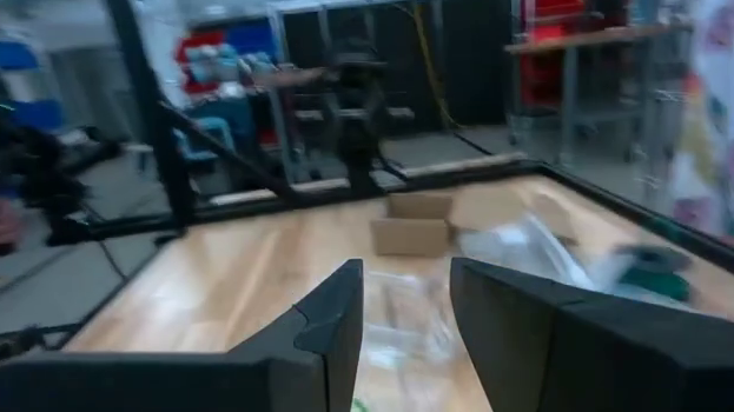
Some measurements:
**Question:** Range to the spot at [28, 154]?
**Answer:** 0.69 metres

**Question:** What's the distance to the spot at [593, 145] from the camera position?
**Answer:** 3.53 metres

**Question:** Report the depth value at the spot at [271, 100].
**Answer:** 2.76 metres

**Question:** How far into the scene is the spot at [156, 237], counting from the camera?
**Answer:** 0.71 metres

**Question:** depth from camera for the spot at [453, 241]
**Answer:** 0.50 metres

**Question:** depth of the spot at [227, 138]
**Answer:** 2.50 metres

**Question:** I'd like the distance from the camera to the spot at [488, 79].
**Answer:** 4.29 metres

